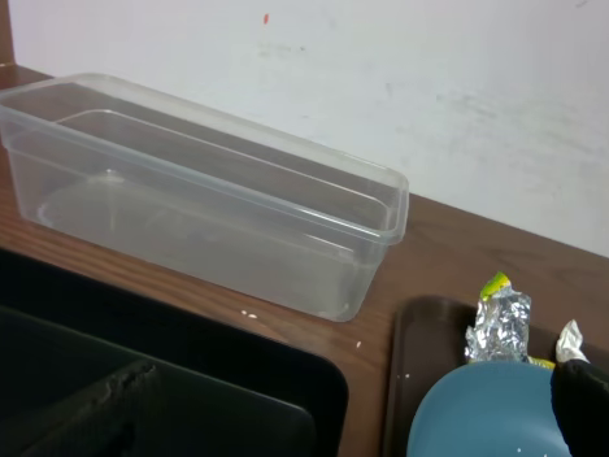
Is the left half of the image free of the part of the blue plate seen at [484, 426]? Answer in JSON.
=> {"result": "yes"}
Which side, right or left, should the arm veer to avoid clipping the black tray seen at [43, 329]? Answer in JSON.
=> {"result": "right"}
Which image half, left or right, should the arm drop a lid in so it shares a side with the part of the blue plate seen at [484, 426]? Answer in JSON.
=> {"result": "right"}
